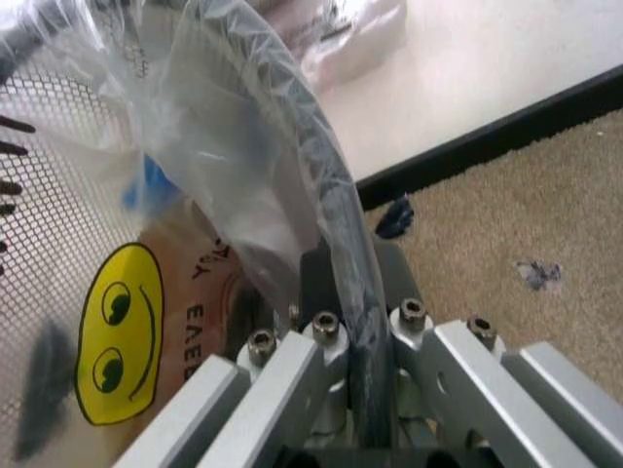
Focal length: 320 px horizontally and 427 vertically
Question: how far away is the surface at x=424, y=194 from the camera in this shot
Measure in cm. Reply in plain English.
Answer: The camera depth at the surface at x=424, y=194 is 48.3 cm.

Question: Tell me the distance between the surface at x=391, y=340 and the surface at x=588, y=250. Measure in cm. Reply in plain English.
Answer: A straight line from the surface at x=391, y=340 to the surface at x=588, y=250 would be 39.5 cm long.

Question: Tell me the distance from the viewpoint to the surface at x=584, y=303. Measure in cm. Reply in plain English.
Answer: The surface at x=584, y=303 sits 33.5 cm from the camera.

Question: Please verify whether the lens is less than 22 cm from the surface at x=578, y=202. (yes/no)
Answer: No

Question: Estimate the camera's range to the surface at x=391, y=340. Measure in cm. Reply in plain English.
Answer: Looking through the camera, the surface at x=391, y=340 is about 9.2 cm away.

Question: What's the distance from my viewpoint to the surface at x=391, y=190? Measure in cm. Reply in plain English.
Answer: The range from the camera to the surface at x=391, y=190 is 49.0 cm.

